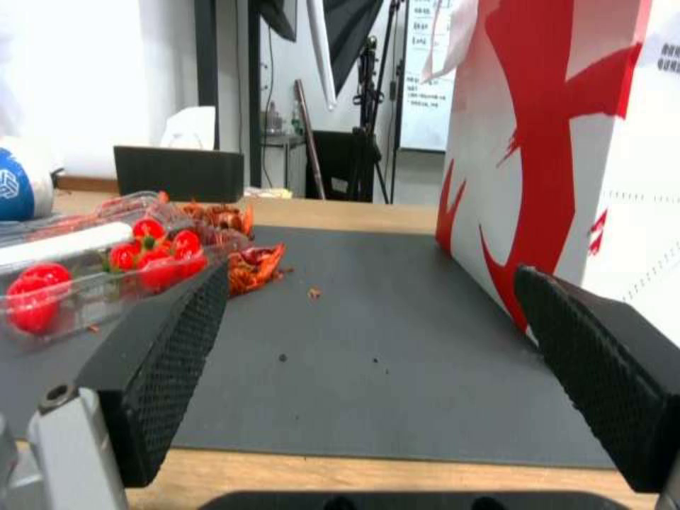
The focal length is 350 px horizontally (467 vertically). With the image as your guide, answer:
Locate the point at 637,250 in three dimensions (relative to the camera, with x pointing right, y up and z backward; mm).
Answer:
(187, 2, -216)

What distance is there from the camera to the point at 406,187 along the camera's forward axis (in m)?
2.827

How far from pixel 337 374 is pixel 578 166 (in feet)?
0.615

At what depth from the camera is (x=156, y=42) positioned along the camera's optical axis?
2.551 feet

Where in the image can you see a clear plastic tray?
[78, 276]

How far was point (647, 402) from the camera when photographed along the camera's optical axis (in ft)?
0.229

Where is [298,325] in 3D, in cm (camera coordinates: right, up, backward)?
(-3.6, -4.4, -28.4)

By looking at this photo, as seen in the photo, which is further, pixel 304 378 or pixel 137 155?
pixel 137 155

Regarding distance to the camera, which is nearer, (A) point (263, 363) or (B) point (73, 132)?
(A) point (263, 363)

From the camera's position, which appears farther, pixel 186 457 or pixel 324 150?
pixel 324 150

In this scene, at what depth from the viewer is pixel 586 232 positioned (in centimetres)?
21.5

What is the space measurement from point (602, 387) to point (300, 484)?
12.6 centimetres

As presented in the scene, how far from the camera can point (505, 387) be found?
223 millimetres

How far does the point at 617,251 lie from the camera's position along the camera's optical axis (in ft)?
0.703

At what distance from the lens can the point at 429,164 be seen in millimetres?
2772

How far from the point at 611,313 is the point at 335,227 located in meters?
0.496

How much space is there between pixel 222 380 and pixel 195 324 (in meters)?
0.137

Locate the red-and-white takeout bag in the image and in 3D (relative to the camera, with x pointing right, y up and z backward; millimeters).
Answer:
[567, 141], at (152, 57, -229)

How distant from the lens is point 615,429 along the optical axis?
7.9 cm
